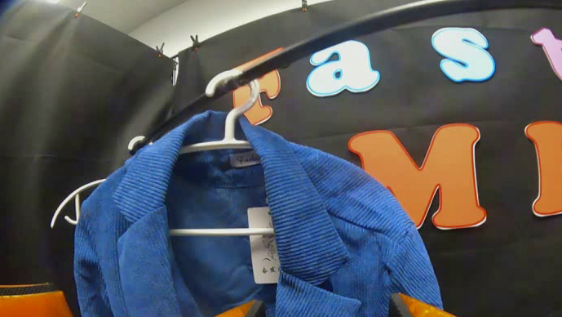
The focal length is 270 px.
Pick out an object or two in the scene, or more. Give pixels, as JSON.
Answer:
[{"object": "white hanger", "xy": [231, 119]}]

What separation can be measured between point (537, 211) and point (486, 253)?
0.659 ft

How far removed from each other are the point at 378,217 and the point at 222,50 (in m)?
1.049

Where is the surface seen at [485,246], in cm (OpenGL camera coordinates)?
(51.6, -24.1, -47.6)

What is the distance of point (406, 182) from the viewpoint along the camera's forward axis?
60.5 cm

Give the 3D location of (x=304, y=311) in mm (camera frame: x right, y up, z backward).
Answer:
(17, -159, -202)

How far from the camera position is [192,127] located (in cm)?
26.8

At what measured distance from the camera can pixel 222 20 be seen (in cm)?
118.7

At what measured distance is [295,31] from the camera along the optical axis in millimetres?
915

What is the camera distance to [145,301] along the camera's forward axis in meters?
0.177

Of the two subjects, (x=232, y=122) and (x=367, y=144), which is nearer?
(x=232, y=122)

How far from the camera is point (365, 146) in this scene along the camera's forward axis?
676 millimetres

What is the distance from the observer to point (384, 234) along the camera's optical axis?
0.734ft

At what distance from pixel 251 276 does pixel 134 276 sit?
14.0cm

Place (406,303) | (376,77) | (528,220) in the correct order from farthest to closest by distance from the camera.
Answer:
(376,77) > (528,220) > (406,303)

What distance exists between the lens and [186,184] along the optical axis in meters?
0.281

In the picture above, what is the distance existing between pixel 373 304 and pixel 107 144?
39.44 inches

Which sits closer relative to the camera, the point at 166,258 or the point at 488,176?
the point at 166,258
